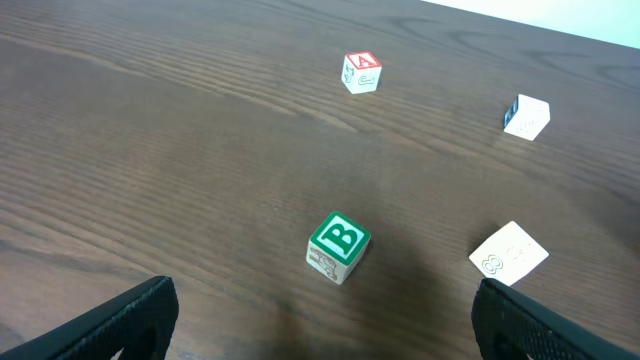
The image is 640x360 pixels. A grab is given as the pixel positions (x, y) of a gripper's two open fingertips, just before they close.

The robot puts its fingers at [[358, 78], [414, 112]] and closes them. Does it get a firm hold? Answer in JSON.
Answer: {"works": false, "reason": "finger_hits_object"}

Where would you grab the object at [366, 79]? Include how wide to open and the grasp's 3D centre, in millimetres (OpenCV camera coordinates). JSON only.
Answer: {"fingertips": [[324, 72], [392, 81]], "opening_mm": 75, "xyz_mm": [39, -113, 355]}

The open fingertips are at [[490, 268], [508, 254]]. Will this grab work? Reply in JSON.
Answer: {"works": false, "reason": "too_narrow"}

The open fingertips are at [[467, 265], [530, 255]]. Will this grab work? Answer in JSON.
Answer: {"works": true}

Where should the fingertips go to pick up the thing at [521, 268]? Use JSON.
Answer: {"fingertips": [[491, 220], [497, 305]]}

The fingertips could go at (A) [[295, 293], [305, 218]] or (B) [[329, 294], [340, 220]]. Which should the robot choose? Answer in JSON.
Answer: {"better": "B", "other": "slips"}

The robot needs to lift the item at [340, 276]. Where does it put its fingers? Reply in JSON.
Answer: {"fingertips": [[305, 232], [368, 276]]}

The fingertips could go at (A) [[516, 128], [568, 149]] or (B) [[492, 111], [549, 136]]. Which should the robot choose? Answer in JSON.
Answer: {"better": "B", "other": "finger_hits_object"}

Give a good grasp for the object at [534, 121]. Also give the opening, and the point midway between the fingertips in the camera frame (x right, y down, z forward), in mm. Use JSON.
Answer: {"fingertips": [[495, 115], [546, 132]], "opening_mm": 53, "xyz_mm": [206, -59, 335]}

